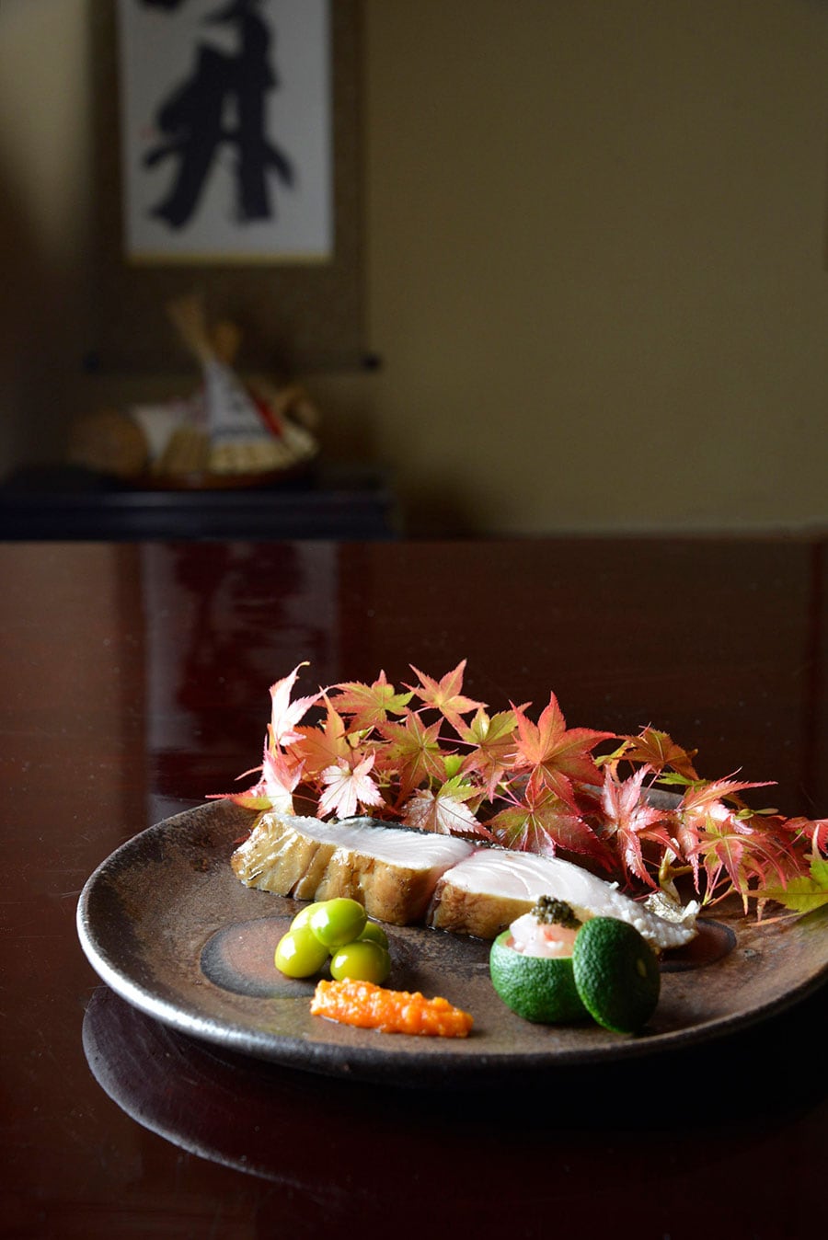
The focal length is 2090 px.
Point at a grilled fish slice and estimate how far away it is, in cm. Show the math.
Pixel: (534, 878)
Edges: (436, 886), (695, 915)
Span in pixels = √((695 − 436)² + (915 − 886)²) = 261 px
Real span ≈ 8.6 cm
Distance = focal length × real span / span in pixels = 2090 × 8.6 / 261 = 68.9 cm
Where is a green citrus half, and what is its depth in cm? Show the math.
Pixel: (616, 973)
Edges: (598, 918), (634, 1032)
Span in pixels = √((634 − 598)² + (1032 − 918)²) = 120 px
Real span ≈ 3.5 cm
Distance = focal length × real span / span in pixels = 2090 × 3.5 / 120 = 61.0 cm
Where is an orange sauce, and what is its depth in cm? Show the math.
Pixel: (388, 1009)
Edges: (314, 996), (471, 1025)
Span in pixels = √((471 − 314)² + (1025 − 996)²) = 160 px
Real span ≈ 4.8 cm
Distance = focal length × real span / span in pixels = 2090 × 4.8 / 160 = 62.7 cm
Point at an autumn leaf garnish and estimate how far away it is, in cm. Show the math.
Pixel: (632, 822)
Edges: (610, 770), (649, 886)
Span in pixels = √((649 − 610)² + (886 − 770)²) = 122 px
Real span ≈ 4.3 cm
Distance = focal length × real span / span in pixels = 2090 × 4.3 / 122 = 73.7 cm
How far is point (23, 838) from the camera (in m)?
0.802
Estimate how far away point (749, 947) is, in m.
0.686
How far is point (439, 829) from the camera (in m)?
0.752
